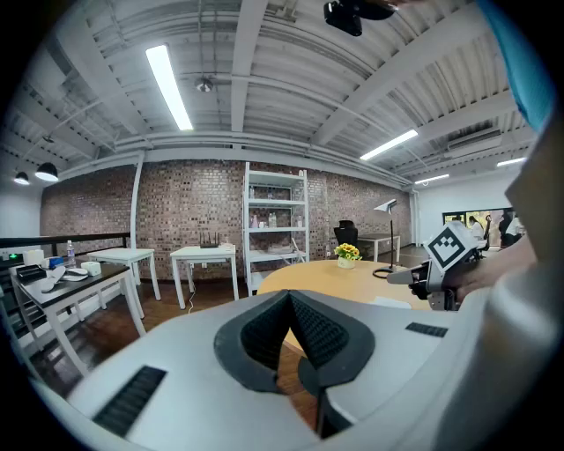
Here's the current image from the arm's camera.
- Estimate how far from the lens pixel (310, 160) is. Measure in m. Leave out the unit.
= 2.87
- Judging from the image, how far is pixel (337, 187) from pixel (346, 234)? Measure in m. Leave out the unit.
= 1.41
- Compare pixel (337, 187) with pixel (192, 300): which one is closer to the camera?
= pixel (192, 300)
